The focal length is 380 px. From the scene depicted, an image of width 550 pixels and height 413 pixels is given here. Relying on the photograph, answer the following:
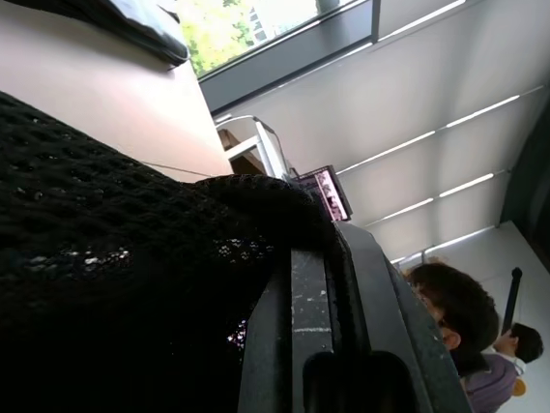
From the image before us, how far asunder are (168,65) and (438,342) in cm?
67.9

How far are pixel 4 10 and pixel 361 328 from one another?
0.39 metres

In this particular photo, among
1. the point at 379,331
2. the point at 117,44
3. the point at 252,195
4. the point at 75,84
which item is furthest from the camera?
the point at 117,44

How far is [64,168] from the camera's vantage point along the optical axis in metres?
0.08

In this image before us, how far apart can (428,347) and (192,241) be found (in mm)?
48

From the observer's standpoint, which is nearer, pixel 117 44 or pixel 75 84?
pixel 75 84

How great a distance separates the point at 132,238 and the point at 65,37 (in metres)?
0.41

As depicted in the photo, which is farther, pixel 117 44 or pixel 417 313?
pixel 117 44

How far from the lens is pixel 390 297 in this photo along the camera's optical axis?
6.7 centimetres

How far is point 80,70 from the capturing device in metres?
0.39

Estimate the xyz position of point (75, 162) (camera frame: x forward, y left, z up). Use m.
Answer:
(0.081, 0.042, 0.009)

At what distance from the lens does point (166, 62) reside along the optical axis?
0.65m

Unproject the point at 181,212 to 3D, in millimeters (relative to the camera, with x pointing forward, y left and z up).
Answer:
(83, 20, -1)

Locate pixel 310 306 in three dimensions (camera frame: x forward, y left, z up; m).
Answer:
(0.065, -0.006, -0.017)

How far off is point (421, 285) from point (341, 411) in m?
0.95

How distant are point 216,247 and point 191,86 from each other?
707 millimetres

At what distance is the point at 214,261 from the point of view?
7.7 centimetres

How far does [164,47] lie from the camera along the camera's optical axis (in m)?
0.58

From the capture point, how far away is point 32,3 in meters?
0.35

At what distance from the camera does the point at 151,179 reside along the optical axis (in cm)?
9.1

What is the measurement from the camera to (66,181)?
3.02 inches

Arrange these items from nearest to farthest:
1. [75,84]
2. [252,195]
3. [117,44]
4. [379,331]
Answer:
1. [379,331]
2. [252,195]
3. [75,84]
4. [117,44]

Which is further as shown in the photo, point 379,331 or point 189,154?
point 189,154
